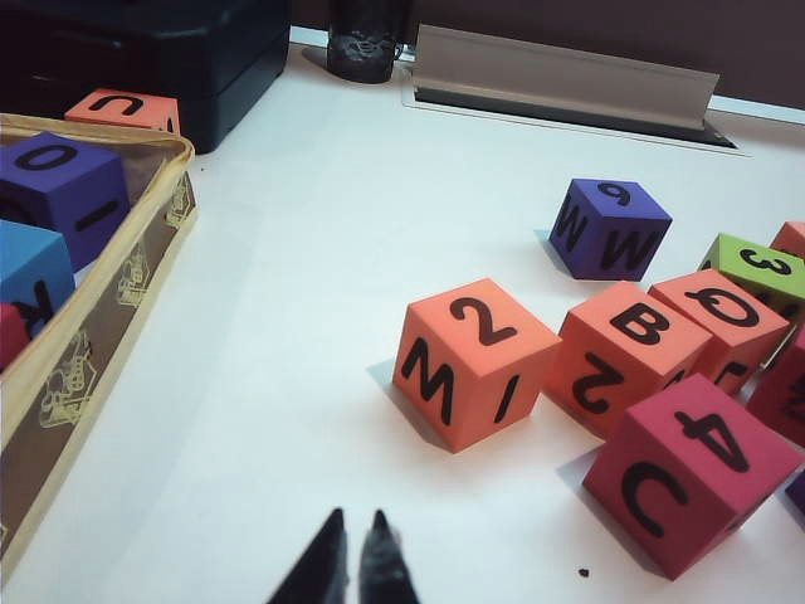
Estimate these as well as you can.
Prompt: Numbering them 1 and 2 from the left in this photo, which gets number 1, the green cube @ (770, 273) or the orange foam cube @ (627, 346)?
Response: The orange foam cube.

Prompt: If the orange foam cube @ (627, 346) and the green cube @ (770, 273) are sorted by x with reverse=False, which ends up last, the orange foam cube @ (627, 346) or the green cube @ (770, 273)?
Response: The green cube.

